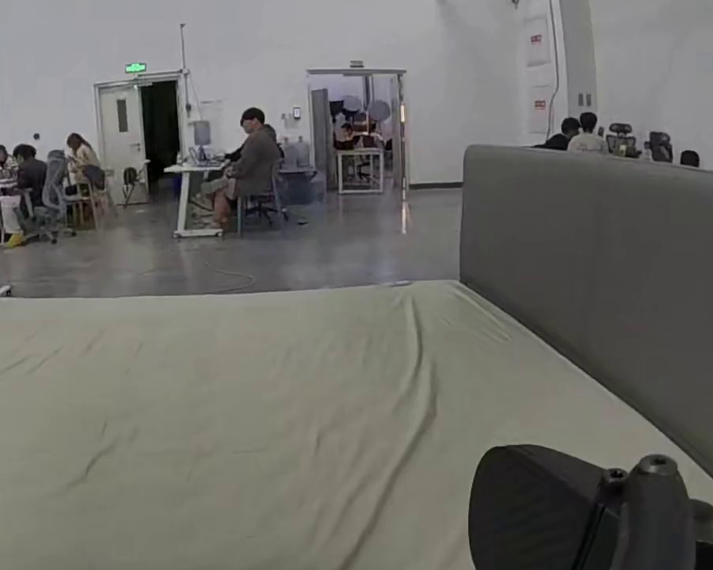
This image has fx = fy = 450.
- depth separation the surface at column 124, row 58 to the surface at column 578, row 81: 0.93 m
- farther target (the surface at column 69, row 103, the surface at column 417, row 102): the surface at column 417, row 102
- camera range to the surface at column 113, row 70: 5.79 m
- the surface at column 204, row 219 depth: 4.70 m
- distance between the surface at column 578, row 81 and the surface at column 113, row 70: 7.72 m
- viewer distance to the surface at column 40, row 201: 3.95 m
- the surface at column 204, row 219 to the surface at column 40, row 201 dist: 1.89 m
